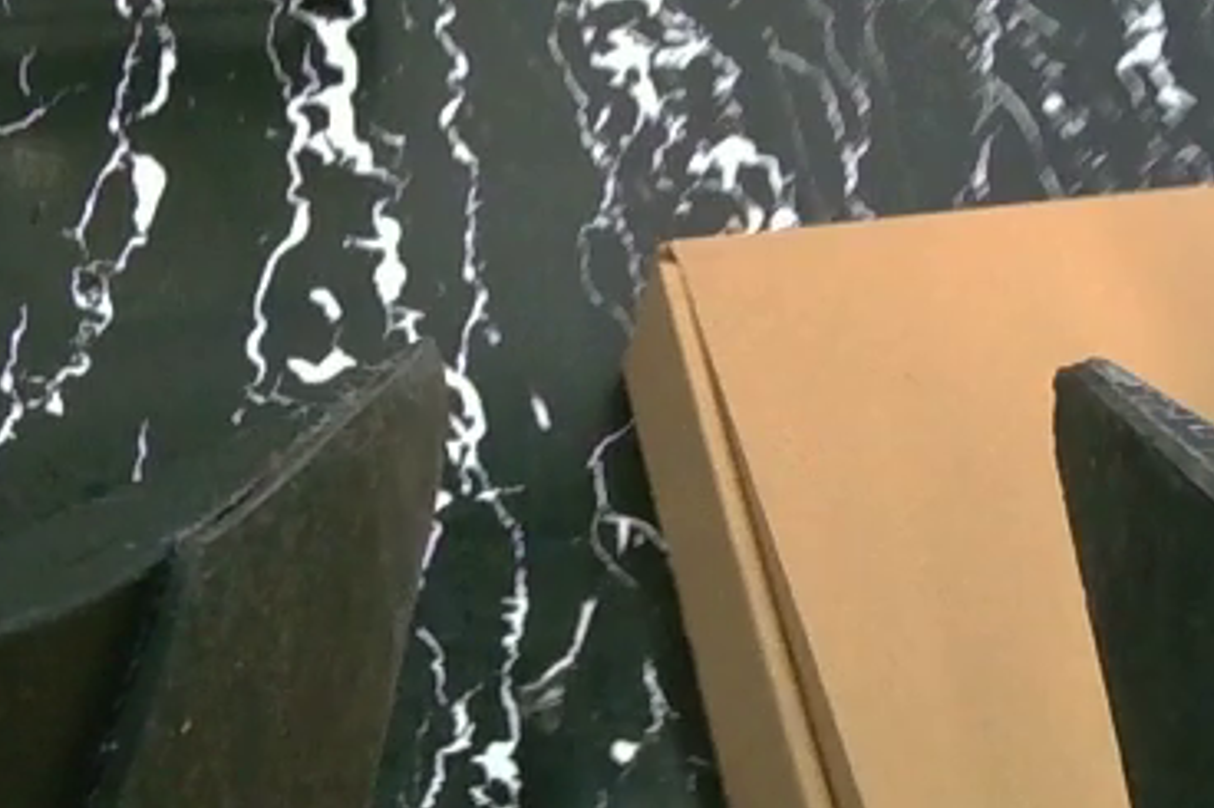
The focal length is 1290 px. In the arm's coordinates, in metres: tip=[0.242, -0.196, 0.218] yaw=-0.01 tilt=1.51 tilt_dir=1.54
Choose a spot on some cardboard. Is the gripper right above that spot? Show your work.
Cardboard: pixel (842, 380)
Going straight down, the gripper lands at: (525, 802)
Gap right in the picture ≈ 0.060 m
Gap up in the picture ≈ 0.090 m
Picture right, in the arm's axes = (cos(yaw), sin(yaw)) = (cos(-0.01), sin(-0.01)) = (1.000, -0.010)
Picture up, in the arm's axes = (-sin(yaw), cos(yaw)) = (0.010, 1.000)
Move = gap right × picture right + gap up × picture up = 0.060 × (1.000, -0.010) + 0.090 × (0.010, 1.000) = (0.061, 0.089) m
Goal = tip + move = (0.242, -0.196) + (0.061, 0.089) = (0.303, -0.107) m
Length of the move = √(0.061² + 0.089²) = 0.108 m
Lined up (within 0.02 m)? 0.108 ≥ 0.02, so no
